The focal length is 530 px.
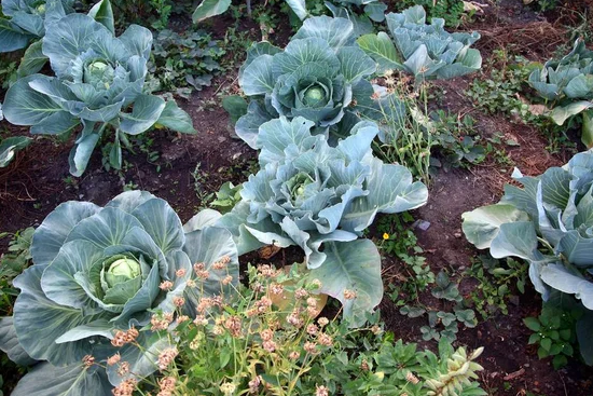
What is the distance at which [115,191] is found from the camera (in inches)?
115

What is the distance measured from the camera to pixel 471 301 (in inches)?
96.5

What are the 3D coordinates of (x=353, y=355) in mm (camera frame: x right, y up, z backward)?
(216, -602, -2035)

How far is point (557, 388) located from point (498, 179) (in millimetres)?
1147

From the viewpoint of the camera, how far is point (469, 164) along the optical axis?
2.99 meters

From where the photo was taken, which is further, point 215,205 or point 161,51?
point 161,51

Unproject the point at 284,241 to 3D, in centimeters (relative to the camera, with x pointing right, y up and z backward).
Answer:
(-5, -19, -231)

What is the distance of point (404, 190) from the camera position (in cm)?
239

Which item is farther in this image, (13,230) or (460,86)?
(460,86)

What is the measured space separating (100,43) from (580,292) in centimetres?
255

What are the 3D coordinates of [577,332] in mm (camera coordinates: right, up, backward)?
(1173, -563, -2238)

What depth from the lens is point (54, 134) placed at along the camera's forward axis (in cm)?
296

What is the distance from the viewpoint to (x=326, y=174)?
2.38m

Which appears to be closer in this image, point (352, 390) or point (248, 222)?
point (352, 390)

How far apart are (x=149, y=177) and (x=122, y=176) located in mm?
146

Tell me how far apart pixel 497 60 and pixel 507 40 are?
29 cm

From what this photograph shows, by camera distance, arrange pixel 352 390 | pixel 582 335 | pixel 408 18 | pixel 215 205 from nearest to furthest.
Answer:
1. pixel 352 390
2. pixel 582 335
3. pixel 215 205
4. pixel 408 18

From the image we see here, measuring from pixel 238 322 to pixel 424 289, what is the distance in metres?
1.19

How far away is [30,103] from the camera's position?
2.75m

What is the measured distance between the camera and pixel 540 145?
10.4ft

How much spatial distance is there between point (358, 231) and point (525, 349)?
2.92 ft

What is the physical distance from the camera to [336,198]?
7.91 ft

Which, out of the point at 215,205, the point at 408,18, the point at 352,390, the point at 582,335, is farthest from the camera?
the point at 408,18
